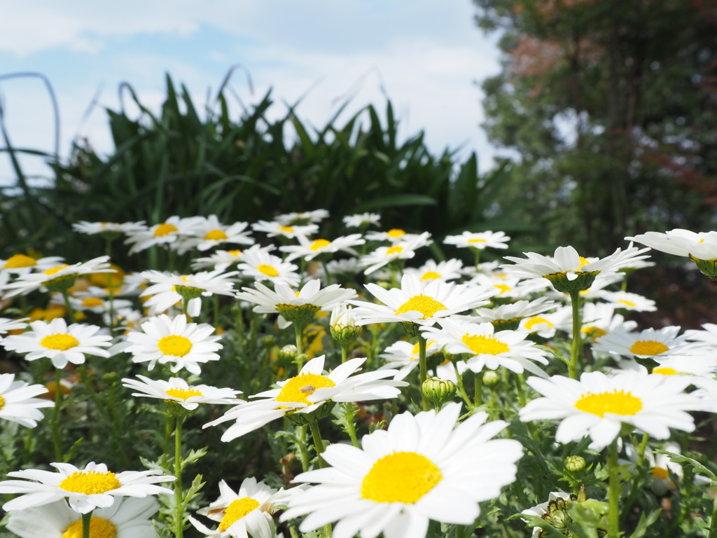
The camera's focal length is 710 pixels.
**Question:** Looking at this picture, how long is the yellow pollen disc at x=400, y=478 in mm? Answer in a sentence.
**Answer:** That's around 14 mm.

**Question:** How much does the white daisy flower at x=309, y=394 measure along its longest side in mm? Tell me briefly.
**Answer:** About 41 mm, I think.

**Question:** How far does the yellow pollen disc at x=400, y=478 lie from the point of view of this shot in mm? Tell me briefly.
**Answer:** Somewhere near 120 mm.

